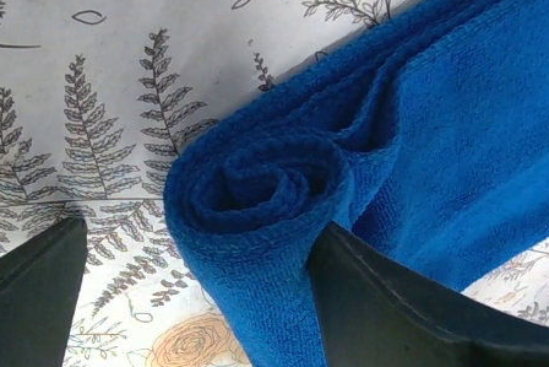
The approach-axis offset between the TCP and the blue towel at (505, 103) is 4.5 centimeters.
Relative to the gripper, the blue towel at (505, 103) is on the right.
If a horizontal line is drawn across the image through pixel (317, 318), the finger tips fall above it.
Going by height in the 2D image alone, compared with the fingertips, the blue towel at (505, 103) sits higher.
